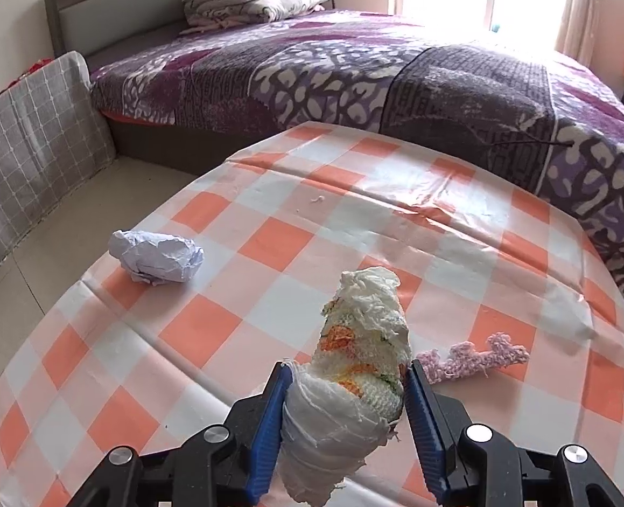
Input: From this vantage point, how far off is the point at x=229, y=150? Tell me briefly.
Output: I'd estimate 752 mm.
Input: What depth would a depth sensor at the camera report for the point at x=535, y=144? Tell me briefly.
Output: Roughly 378 mm from the viewpoint.
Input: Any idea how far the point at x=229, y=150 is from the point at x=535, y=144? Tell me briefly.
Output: Straight line: 638 mm.
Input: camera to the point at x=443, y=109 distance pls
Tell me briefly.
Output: 434 mm or so.
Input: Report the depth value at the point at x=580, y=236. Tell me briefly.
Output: 323 mm, roughly.
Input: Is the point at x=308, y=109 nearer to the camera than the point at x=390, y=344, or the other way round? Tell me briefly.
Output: The point at x=390, y=344, by the look of it.
